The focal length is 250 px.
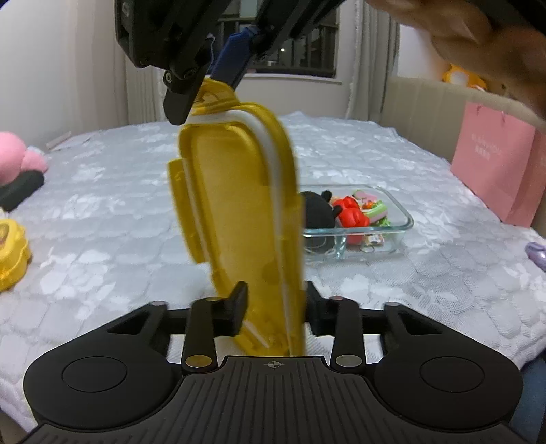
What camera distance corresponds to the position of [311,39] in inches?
72.81

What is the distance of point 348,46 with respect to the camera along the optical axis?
177.2cm

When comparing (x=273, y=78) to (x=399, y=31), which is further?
(x=273, y=78)

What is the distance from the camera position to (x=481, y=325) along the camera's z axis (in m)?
0.224

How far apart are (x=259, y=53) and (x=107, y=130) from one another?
1504mm

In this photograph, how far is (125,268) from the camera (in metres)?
0.305

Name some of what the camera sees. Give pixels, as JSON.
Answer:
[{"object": "pink bag", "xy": [495, 170]}, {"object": "yellow lid", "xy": [235, 211]}, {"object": "glass container", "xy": [392, 235]}]

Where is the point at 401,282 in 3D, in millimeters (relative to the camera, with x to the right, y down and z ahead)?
(167, 74, 297)

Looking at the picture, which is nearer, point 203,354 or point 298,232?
point 203,354

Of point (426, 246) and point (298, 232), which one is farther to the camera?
point (426, 246)

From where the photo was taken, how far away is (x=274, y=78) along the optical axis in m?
1.944

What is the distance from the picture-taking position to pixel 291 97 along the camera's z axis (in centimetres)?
202.9

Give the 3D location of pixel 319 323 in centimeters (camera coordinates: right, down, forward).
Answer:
(1.9, 4.0, 9.8)

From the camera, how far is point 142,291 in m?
0.275

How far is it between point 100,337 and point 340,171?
0.620 metres

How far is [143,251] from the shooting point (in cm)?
33.9

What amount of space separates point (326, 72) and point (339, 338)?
7.884ft

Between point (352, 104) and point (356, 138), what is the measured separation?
1.279 meters
